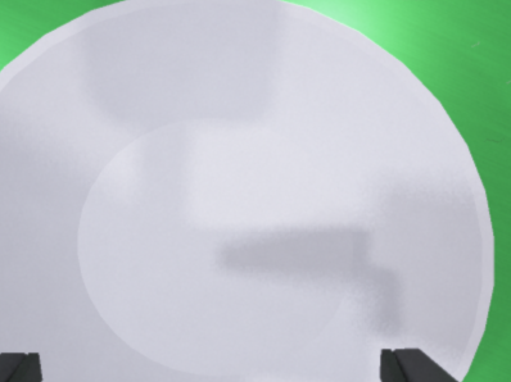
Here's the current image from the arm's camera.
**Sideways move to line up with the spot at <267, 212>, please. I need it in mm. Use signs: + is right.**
+14

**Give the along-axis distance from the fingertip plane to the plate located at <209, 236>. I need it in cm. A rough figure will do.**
5

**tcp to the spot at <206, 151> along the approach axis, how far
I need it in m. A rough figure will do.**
0.05

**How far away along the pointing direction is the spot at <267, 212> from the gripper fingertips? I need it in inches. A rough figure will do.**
2

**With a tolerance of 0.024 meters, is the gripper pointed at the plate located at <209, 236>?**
Yep

